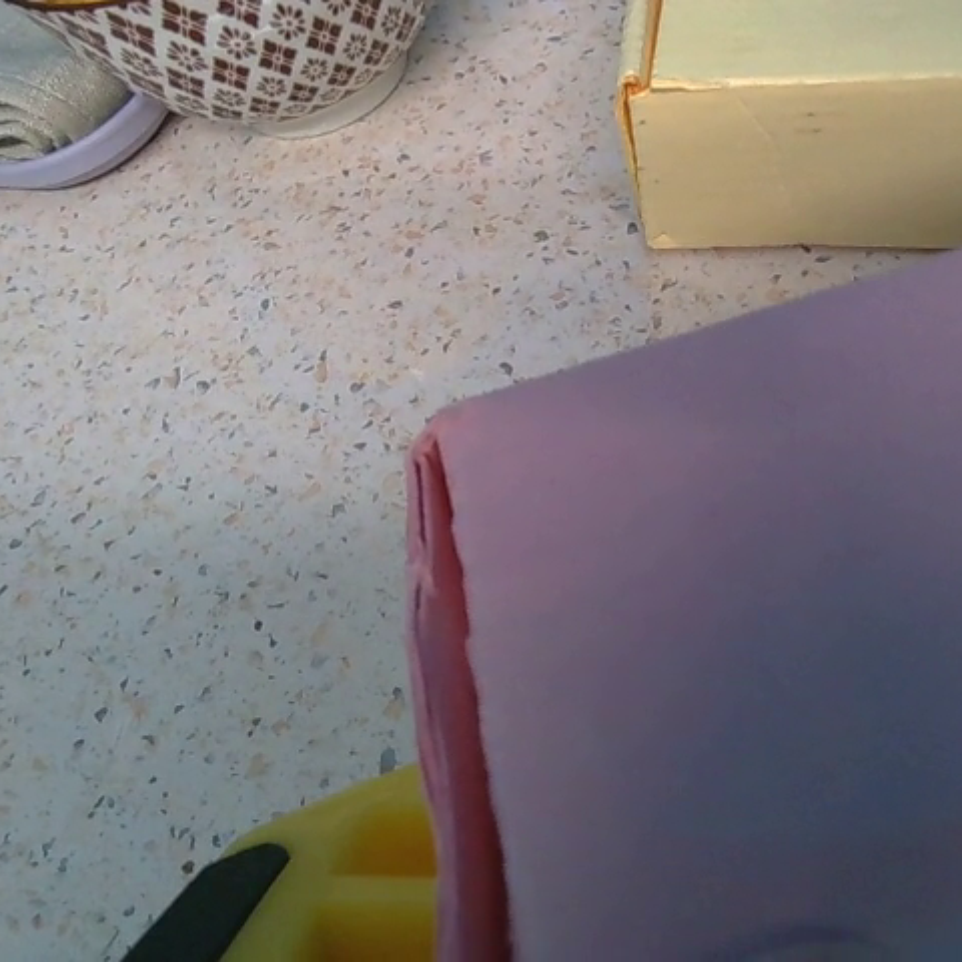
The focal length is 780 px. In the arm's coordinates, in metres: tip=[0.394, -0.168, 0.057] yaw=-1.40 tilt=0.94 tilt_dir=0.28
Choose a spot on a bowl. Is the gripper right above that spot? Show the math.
Bowl: pixel (287, 69)
Where the gripper would land: (617, 797)
Offset right in the picture ≈ -0.069 m
Offset up in the picture ≈ 0.154 m
Picture right, in the arm's axes = (cos(yaw), sin(yaw)) = (cos(-1.40), sin(-1.40)) = (0.170, -0.985)
Picture up, in the arm's axes = (-sin(yaw), cos(yaw)) = (0.985, 0.170)
Move = offset right * picture right + offset up * picture up = -0.069 * (0.170, -0.985) + 0.154 * (0.985, 0.170) = (0.140, 0.094) m
Goal = tip + move = (0.394, -0.168) + (0.140, 0.094) = (0.534, -0.074) m
Distance to move = sqrt(0.140^2 + 0.094^2) = 0.169 m
Lined up (within 0.02 m)? 0.169 >= 0.02, so no
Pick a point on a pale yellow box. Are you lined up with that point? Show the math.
Pale yellow box: pixel (786, 121)
Where the gripper would land: (617, 797)
Offset right in the picture ≈ 0.039 m
Offset up in the picture ≈ 0.115 m
Picture right, in the arm's axes = (cos(yaw), sin(yaw)) = (cos(-1.40), sin(-1.40)) = (0.170, -0.985)
Picture up, in the arm's axes = (-sin(yaw), cos(yaw)) = (0.985, 0.170)
Move = offset right * picture right + offset up * picture up = 0.039 * (0.170, -0.985) + 0.115 * (0.985, 0.170) = (0.120, -0.019) m
Goal = tip + move = (0.394, -0.168) + (0.120, -0.019) = (0.514, -0.187) m
Distance to move = sqrt(0.120^2 + (-0.019)^2) = 0.121 m
Lined up (within 0.02 m)? 0.121 >= 0.02, so no
